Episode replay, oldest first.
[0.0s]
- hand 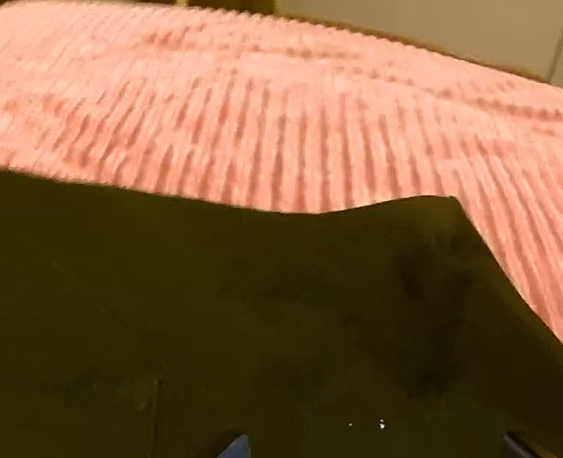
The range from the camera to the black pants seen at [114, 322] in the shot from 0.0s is 193mm.
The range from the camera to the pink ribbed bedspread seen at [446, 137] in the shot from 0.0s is 323mm.
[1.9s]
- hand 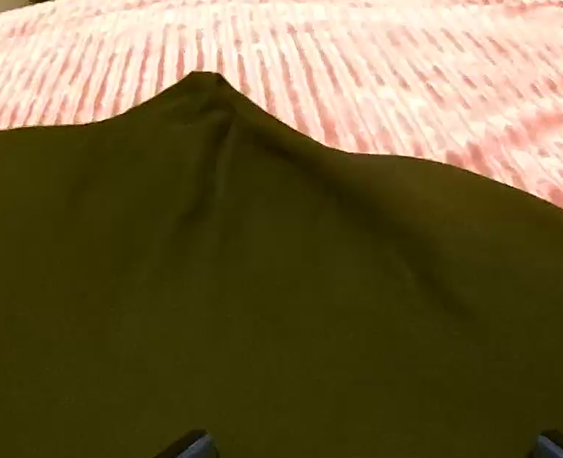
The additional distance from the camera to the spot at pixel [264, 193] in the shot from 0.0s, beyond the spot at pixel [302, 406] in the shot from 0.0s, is 91mm.
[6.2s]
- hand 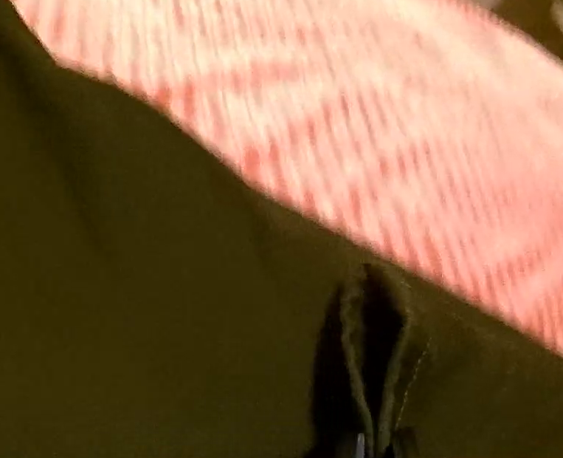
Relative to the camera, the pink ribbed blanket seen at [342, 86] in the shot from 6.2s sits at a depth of 286mm.
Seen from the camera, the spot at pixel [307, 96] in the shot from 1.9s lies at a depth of 270mm.
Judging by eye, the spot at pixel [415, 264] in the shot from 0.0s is 223mm from the camera.
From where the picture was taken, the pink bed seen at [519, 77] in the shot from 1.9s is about 290mm away.
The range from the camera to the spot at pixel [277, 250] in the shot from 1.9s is 184mm.
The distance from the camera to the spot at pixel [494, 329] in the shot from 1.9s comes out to 151mm.
